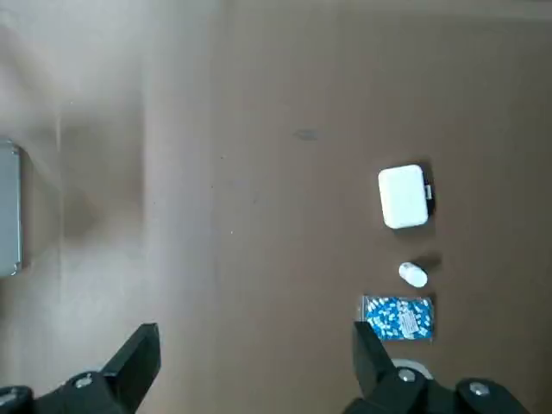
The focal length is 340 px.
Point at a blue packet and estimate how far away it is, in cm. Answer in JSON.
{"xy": [395, 318], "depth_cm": 63.7}
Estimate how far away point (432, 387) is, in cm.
9.6
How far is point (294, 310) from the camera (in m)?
0.65
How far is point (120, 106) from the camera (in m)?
0.62
